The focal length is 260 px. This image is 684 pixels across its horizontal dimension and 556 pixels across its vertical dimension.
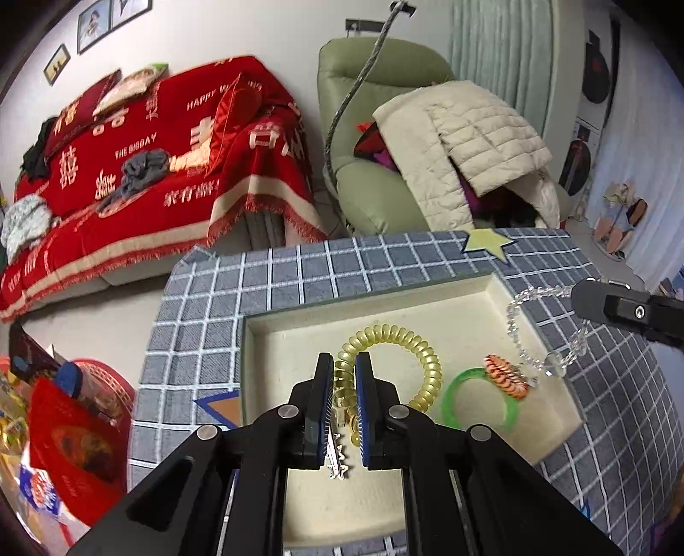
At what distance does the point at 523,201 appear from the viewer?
1.957 ft

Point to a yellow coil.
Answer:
(387, 347)

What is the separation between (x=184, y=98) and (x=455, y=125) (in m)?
1.304

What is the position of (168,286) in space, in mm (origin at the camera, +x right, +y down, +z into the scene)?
(-250, -9, 313)

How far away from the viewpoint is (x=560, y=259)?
359 millimetres

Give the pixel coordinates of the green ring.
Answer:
(479, 396)

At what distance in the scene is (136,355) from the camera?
2.672 feet

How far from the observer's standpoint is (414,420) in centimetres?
7.4

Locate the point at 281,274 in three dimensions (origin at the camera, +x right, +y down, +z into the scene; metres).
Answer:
(-0.080, -0.023, 0.330)

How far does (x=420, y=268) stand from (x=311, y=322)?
16.0 centimetres

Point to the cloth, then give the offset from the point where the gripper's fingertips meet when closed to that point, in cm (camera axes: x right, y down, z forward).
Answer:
(278, 282), offset (-8.2, -4.7, 18.9)

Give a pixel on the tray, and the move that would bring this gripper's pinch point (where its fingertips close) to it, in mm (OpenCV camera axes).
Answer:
(552, 419), offset (212, 95, 54)

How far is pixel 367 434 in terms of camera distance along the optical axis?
7.3 cm

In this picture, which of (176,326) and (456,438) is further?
(176,326)

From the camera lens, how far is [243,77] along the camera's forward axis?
636mm

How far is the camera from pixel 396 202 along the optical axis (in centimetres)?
58.0

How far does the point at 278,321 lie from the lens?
25.7 centimetres

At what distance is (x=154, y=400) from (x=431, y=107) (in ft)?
2.724

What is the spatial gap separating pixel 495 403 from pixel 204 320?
0.325 meters

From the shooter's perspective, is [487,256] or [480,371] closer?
[480,371]

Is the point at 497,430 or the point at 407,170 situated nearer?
the point at 497,430
